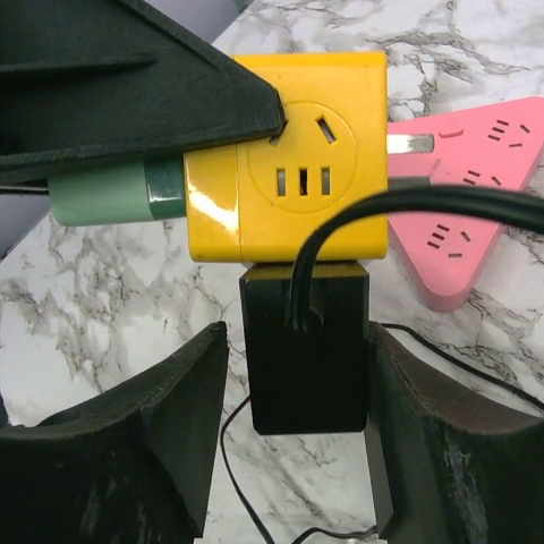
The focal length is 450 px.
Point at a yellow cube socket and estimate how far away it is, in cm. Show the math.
Location: (260, 195)
Edge pixels: (284, 55), (288, 261)
Apparent span = sqrt((288 - 284)^2 + (261 - 55)^2) = 206 px
Actual span ≈ 5.7 cm
Distance from the camera = focal length * actual span / apparent span = 450 * 5.7 / 206 = 12.5 cm
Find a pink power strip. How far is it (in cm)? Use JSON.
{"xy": [492, 146], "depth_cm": 28.0}
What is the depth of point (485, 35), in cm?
36.8
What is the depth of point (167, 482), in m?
0.086
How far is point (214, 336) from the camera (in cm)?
12.9
